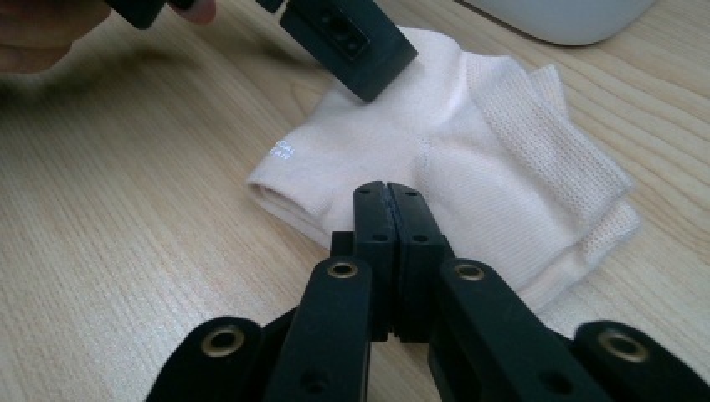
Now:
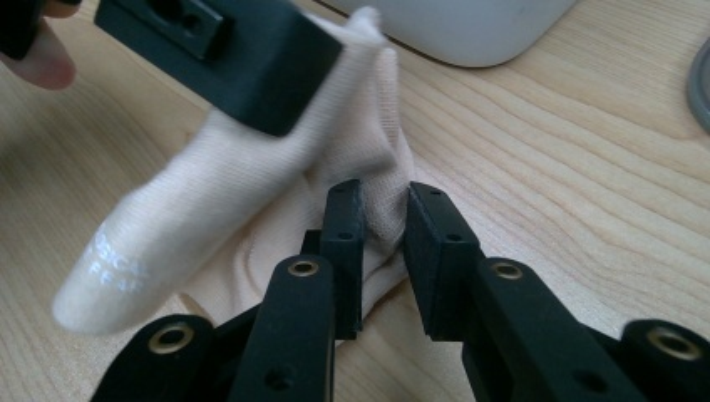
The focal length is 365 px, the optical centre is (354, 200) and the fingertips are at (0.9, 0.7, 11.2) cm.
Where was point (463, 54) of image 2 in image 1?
[556, 33]
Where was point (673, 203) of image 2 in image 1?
out of view
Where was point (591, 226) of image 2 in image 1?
[688, 194]
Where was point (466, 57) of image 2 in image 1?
[558, 36]
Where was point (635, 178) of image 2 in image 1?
out of view
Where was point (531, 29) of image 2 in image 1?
[622, 15]
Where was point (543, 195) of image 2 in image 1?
[639, 163]
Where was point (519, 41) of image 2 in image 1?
[610, 25]
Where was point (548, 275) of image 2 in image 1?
[649, 234]
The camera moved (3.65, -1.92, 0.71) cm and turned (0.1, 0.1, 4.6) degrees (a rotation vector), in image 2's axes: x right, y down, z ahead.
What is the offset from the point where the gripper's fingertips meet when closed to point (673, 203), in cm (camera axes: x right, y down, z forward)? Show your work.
In image 1: out of view, so can't triangulate
Estimated depth ≈ 11.7 cm
Right of the camera ≈ 10.4 cm
Down from the camera ≈ 0.1 cm
From the fingertips = (right, down, depth) - fingertips = (10.4, 0.1, 11.7) - (0.9, 0.7, 11.2) = (9.5, -0.6, 0.5) cm
Between the fingers? no
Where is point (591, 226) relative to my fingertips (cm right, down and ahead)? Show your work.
In image 1: (688, 194)
Lens distortion: small
Without the rotation = (688, 194) rotated by (-0.1, -0.1, -4.6) degrees = (685, 168)
Disparity in x = 685 - 591 = 94 px
Pixels from centre = 685 - 354 = 331 px
Depth = (focal length · move right - pixels from centre · move ahead) / disparity = (365 · 3.65 - 331 · 0.71) / 94 = (1332.25 - 235.01) / 94 = 1097.24 / 94 = 11.7 cm
Right of the camera = (x - centre x) · depth / focal length = (591 - 354) · 11.7 / 365 = 7.6 cm
Down from the camera = (y - centre y) · depth / focal length = (226 - 200) · 11.7 / 365 = 0.8 cm
From the fingertips = (right, down, depth) - fingertips = (7.6, 0.8, 11.7) - (0.9, 0.7, 11.2) = (6.7, 0.1, 0.5) cm
Between the fingers? no
